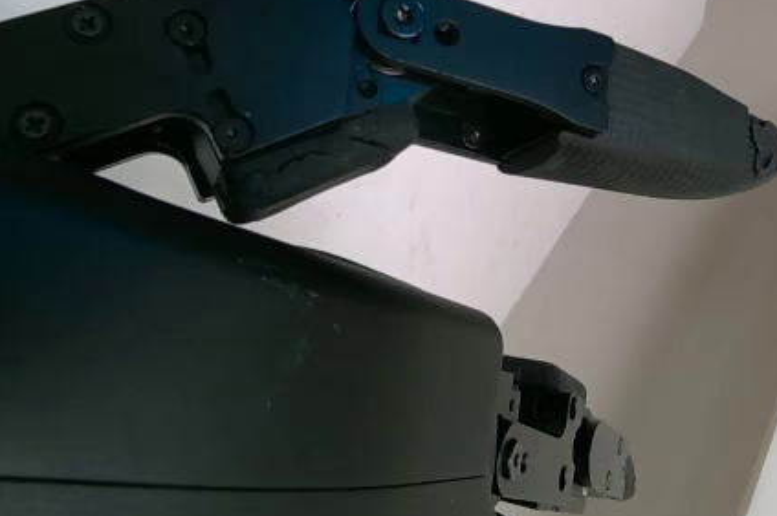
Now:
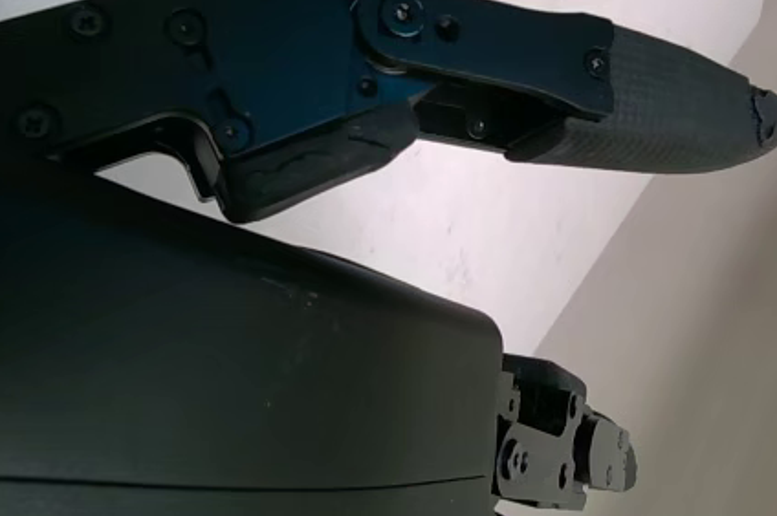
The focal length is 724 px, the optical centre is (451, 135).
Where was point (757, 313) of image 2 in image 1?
[704, 302]
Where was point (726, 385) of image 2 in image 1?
[676, 369]
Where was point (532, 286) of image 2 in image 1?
[489, 270]
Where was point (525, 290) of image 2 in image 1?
[482, 273]
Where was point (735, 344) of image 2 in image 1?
[684, 331]
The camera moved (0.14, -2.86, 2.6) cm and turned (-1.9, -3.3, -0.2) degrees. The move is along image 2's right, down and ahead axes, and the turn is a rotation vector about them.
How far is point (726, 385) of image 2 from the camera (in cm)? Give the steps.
Same point in image 1: (676, 369)
Lens distortion: small
Without the rotation = (676, 369) rotated by (1.9, 3.3, 0.2) degrees = (719, 348)
Parallax in y = 348 - 385 = -37 px
Pixels from centre = 348 - 135 = 213 px
Depth = (focal length * move down - pixels from centre * move ahead) / parallax = (724 * (-2.86) - 213 * 2.6) / (-37) = (-2070.64 - 553.8) / (-37) = -2624.44 / (-37) = 70.9 cm
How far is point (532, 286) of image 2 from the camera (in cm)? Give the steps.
Same point in image 1: (489, 270)
Lens distortion: small
Without the rotation = (489, 270) rotated by (1.9, 3.3, 0.2) degrees = (530, 246)
Parallax in y = 246 - 286 = -40 px
Pixels from centre = 246 - 135 = 111 px
Depth = (focal length * move down - pixels from centre * move ahead) / parallax = (724 * (-2.86) - 111 * 2.6) / (-40) = (-2070.64 - 288.6) / (-40) = -2359.24 / (-40) = 59.0 cm
